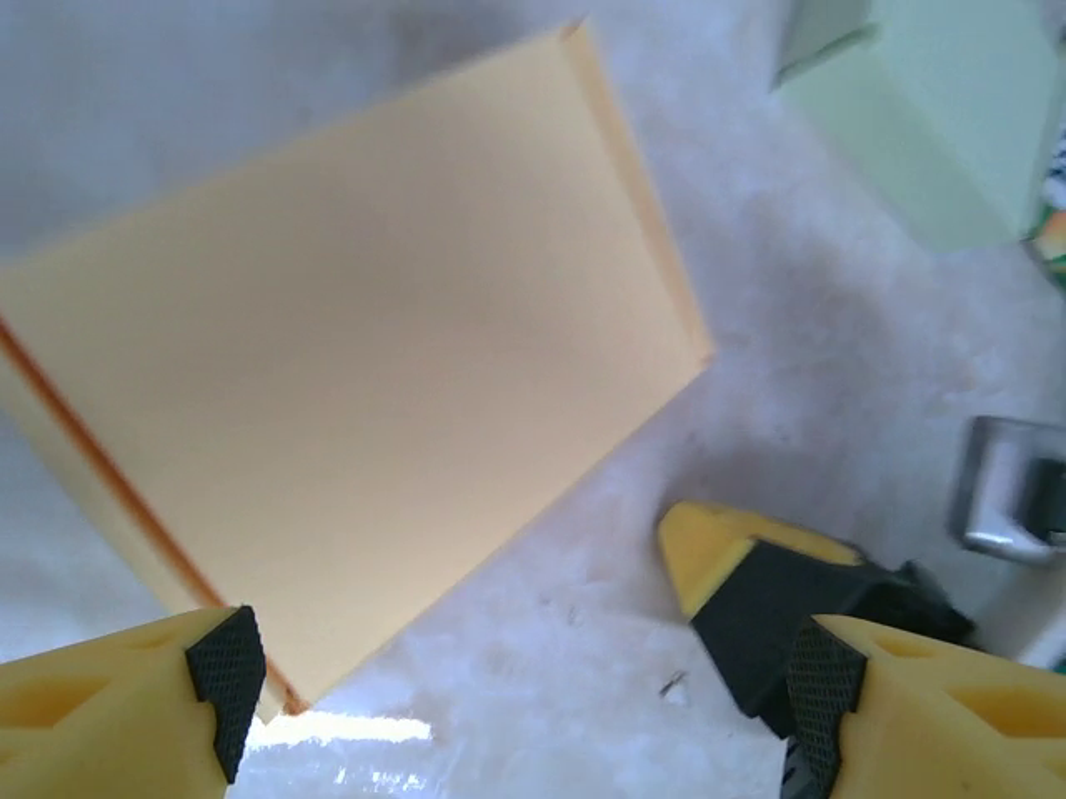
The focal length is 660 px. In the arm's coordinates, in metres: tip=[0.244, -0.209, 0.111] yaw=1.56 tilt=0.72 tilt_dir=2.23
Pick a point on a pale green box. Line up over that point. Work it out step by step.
Pale green box: pixel (938, 92)
Where the gripper would land: (376, 555)
Offset right in the image ≈ 0.238 m
Offset up in the image ≈ 0.158 m
Image right, in the arm's axes = (cos(yaw), sin(yaw)) = (cos(1.56), sin(1.56)) = (0.011, 1.000)
Image up, in the arm's axes = (-sin(yaw), cos(yaw)) = (-1.000, 0.011)
Move = offset right × image right + offset up × image up = 0.238 × (0.011, 1.000) + 0.158 × (-1.000, 0.011) = (-0.155, 0.240) m
New position = tip + move = (0.244, -0.209) + (-0.155, 0.240) = (0.089, 0.031) m
Distance to move = √((-0.155)² + 0.240²) = 0.286 m
Lined up already (within 0.02 m)? 0.286 ≥ 0.02, so no
